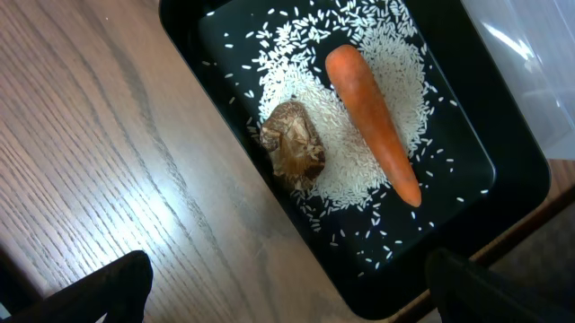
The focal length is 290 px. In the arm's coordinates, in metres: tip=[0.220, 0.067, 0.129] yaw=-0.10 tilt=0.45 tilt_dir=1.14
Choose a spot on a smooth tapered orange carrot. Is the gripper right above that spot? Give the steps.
Smooth tapered orange carrot: pixel (350, 74)
Spot straight below the gripper: (261, 197)
Offset right in the picture ≈ 0.061 m
Offset up in the picture ≈ 0.093 m
Picture right, in the arm's axes = (cos(yaw), sin(yaw)) = (cos(-0.10), sin(-0.10)) = (0.995, -0.100)
Picture up, in the arm's axes = (-sin(yaw), cos(yaw)) = (0.100, 0.995)
Move = offset right × picture right + offset up × picture up = 0.061 × (0.995, -0.100) + 0.093 × (0.100, 0.995) = (0.070, 0.086) m
Goal = tip + move = (0.220, 0.067) + (0.070, 0.086) = (0.290, 0.153) m
Length of the move = √(0.070² + 0.086²) = 0.111 m
Lined up (within 0.02 m)? 0.111 ≥ 0.02, so no
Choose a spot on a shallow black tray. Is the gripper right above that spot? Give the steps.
Shallow black tray: pixel (499, 165)
Spot straight below the gripper: (261, 197)
Offset right in the picture ≈ 0.206 m
Offset up in the picture ≈ 0.028 m
Picture right, in the arm's axes = (cos(yaw), sin(yaw)) = (cos(-0.10), sin(-0.10)) = (0.995, -0.100)
Picture up, in the arm's axes = (-sin(yaw), cos(yaw)) = (0.100, 0.995)
Move = offset right × picture right + offset up × picture up = 0.206 × (0.995, -0.100) + 0.028 × (0.100, 0.995) = (0.208, 0.007) m
Goal = tip + move = (0.220, 0.067) + (0.208, 0.007) = (0.428, 0.074) m
Length of the move = √(0.208² + 0.007²) = 0.208 m
Lined up (within 0.02 m)? 0.208 ≥ 0.02, so no
